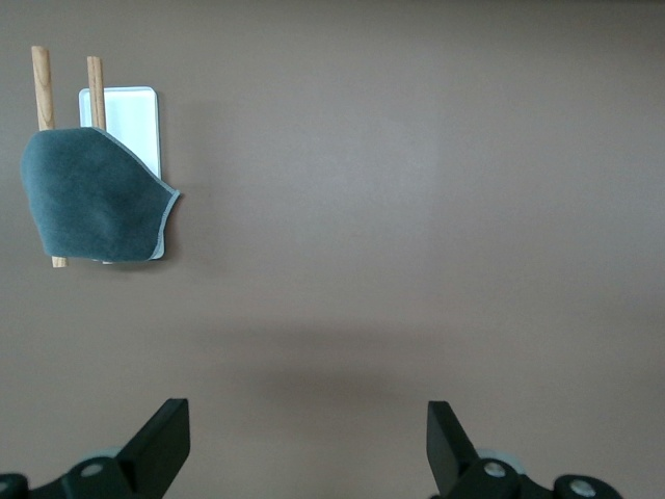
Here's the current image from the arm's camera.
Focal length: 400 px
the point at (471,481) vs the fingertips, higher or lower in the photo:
Lower.
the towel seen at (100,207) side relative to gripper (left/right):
Left.
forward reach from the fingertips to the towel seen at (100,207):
0.302 metres.
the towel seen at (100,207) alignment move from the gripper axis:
Left: 0.260 metres / up: 0.089 metres.
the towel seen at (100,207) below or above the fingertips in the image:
Above.
